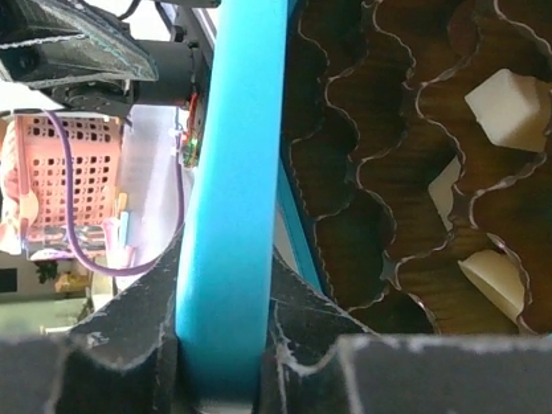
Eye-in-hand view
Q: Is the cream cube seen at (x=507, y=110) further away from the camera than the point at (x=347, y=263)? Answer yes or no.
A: No.
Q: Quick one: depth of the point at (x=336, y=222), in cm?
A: Approx. 27.4cm.
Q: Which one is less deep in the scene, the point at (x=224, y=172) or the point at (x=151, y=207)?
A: The point at (x=224, y=172).
